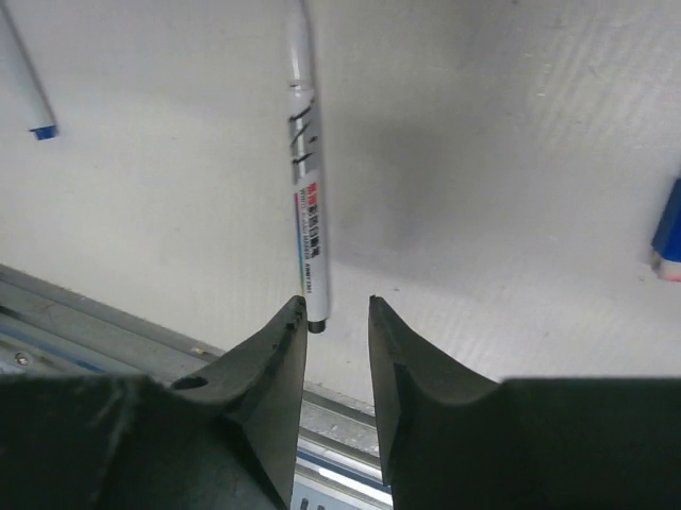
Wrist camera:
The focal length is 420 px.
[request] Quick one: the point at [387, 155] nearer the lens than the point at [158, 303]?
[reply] Yes.
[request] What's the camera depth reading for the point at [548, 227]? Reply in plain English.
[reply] It's about 142 mm away.
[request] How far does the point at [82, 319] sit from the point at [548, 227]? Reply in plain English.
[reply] Just about 254 mm.
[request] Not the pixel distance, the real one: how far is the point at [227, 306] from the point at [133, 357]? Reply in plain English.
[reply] Around 90 mm, point to point.
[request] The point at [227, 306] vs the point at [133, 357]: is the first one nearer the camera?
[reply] Yes.
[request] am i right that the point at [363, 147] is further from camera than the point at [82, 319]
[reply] No.
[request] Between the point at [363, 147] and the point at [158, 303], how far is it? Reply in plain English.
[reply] About 140 mm apart.
